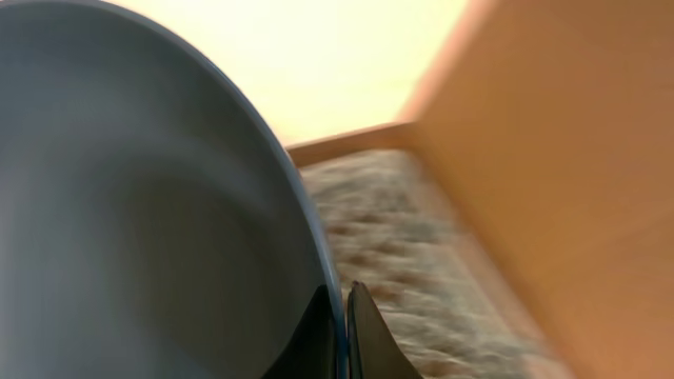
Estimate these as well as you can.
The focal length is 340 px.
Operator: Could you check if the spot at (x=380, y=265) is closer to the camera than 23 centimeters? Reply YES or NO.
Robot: NO
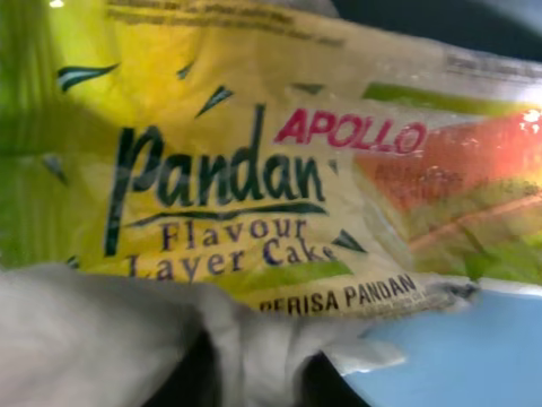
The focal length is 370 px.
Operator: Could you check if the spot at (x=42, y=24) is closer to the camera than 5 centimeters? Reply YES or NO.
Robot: NO
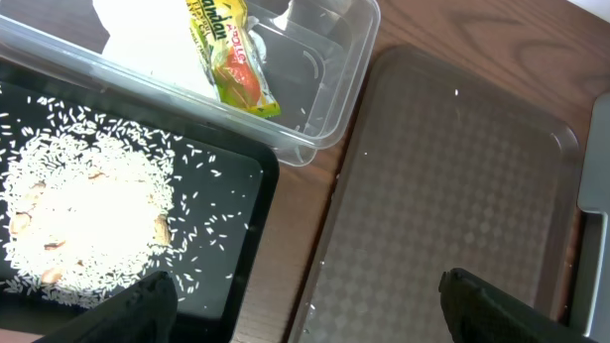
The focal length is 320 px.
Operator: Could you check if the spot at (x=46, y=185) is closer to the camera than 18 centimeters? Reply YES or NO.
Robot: NO
